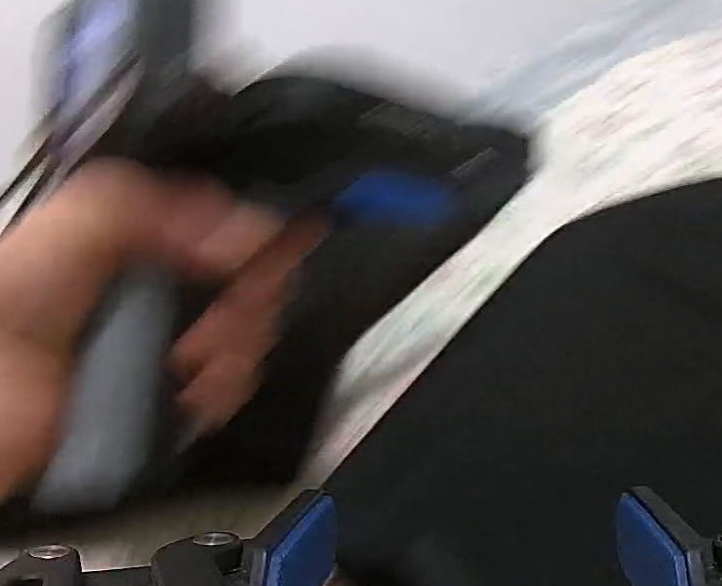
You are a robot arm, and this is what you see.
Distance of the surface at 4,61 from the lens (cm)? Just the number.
108.3
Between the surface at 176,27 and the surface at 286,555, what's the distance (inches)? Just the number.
7.6
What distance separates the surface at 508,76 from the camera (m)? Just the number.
0.864
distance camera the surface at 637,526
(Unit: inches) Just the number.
4.4
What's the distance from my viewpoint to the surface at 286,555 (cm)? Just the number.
10.3
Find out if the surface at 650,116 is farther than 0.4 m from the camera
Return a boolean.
true
